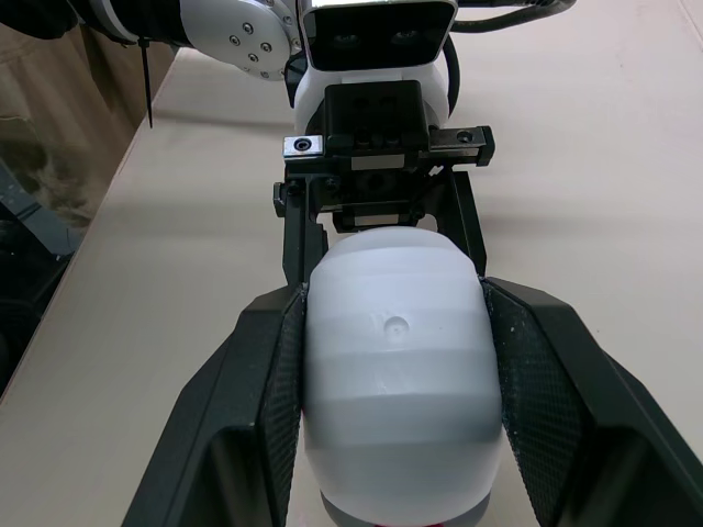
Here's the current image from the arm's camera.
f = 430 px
farther target (the point at <330, 126>, the point at <493, 445>) = the point at <330, 126>
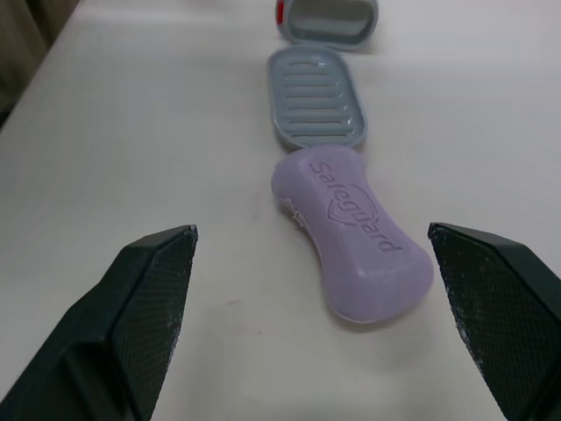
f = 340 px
farther target (the point at <230, 190>, the point at <529, 253>) = the point at <230, 190>
